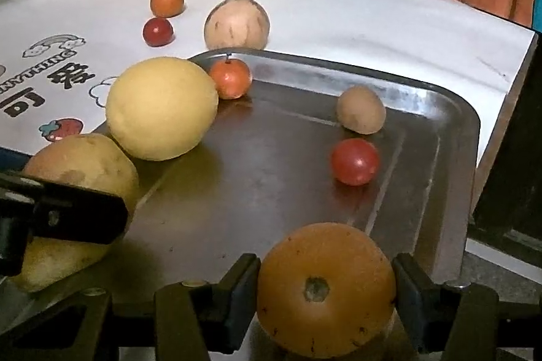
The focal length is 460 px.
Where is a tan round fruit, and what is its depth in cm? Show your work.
Pixel: (326, 289)
Opposite edges: (326, 223), (326, 358)
Size in the image = 358 - 223 = 135 px
Actual size: about 4.1 cm
Depth = focal length * actual size / size in the image = 460 * 4.1 / 135 = 14.0 cm
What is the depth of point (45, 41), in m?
0.347
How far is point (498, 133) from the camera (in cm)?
30.8
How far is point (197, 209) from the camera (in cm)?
21.8
